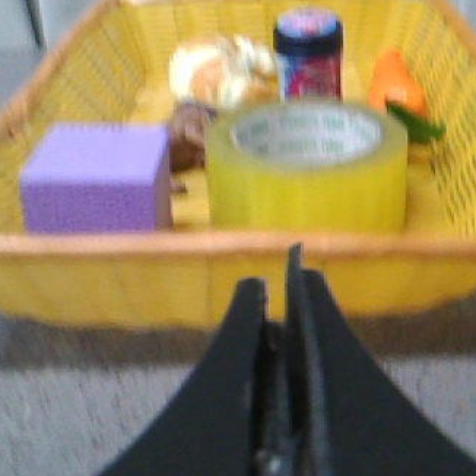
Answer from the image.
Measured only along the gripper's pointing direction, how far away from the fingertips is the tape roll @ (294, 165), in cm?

approx. 22.6 centimetres

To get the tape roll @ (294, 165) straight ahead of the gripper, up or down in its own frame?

down

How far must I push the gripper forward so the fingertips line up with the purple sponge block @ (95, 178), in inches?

approx. 7.8 inches

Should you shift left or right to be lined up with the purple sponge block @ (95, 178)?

left

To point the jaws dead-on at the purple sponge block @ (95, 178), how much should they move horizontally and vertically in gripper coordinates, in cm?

8.2 centimetres left; 6.2 centimetres down

